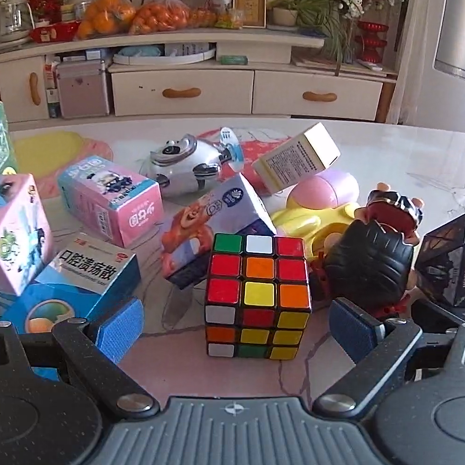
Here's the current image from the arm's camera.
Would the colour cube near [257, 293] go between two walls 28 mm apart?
nope
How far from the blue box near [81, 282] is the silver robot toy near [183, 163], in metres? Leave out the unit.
0.140
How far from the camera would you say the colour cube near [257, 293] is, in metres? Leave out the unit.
0.170
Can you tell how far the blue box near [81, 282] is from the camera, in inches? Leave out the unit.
8.1
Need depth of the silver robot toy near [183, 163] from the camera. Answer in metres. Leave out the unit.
0.298
